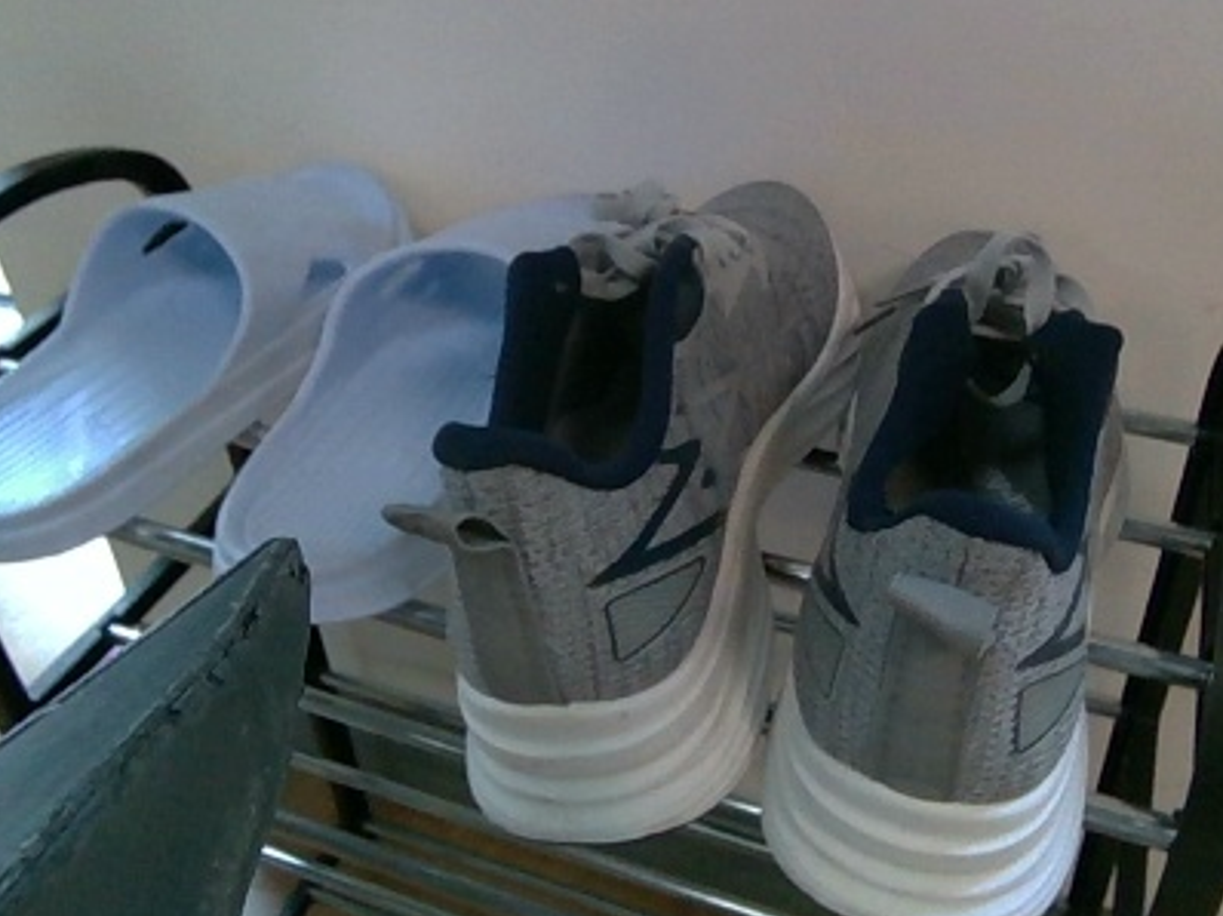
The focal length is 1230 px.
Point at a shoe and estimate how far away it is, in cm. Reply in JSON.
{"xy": [923, 776], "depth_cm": 26.8}
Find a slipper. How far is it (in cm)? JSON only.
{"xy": [23, 462], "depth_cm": 42.1}
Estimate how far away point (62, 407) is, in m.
0.44
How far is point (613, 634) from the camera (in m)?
0.30
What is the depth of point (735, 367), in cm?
34.2
